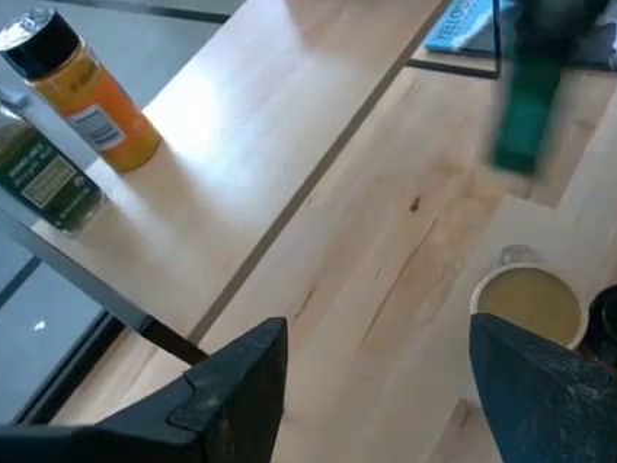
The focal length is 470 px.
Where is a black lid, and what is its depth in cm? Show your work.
Location: (38, 41)
Endpoints: (10, 65), (63, 19)
Span in pixels = √((63 - 10)² + (65 - 19)²) = 70 px
True span ≈ 4.4 cm
Depth = focal length × true span / span in pixels = 470 × 4.4 / 70 = 29.5 cm
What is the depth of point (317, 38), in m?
0.38
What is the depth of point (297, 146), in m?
0.32
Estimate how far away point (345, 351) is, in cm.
39.2
